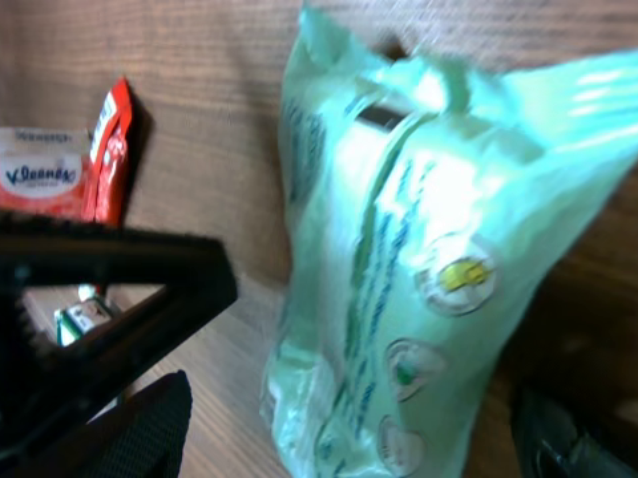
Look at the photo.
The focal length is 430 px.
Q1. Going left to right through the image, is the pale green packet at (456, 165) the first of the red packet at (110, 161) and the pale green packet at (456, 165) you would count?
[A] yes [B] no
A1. [B] no

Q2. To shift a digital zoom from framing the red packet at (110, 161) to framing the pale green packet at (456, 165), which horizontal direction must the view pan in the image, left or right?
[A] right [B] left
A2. [A] right

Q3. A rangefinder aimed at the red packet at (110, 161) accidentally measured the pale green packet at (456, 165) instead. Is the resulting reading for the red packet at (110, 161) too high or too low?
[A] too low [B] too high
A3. [A] too low

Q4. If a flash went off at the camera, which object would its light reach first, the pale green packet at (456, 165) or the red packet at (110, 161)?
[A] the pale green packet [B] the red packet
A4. [A] the pale green packet

